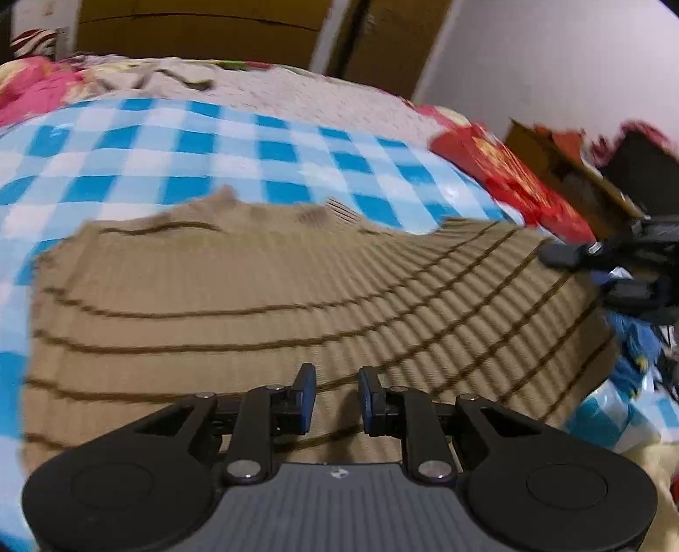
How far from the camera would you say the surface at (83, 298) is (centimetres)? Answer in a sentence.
The depth is 14.9 centimeters.

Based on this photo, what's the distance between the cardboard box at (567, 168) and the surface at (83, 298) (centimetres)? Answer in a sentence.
They're about 160.2 centimeters apart.

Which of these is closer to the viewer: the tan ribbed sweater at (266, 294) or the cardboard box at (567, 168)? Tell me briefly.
Looks like the tan ribbed sweater.

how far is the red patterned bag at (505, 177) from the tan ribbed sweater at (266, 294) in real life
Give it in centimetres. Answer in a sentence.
I get 59.3 centimeters.

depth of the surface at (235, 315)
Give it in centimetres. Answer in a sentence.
That's 17.9 centimeters.

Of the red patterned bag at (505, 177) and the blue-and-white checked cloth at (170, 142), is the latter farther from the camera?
no

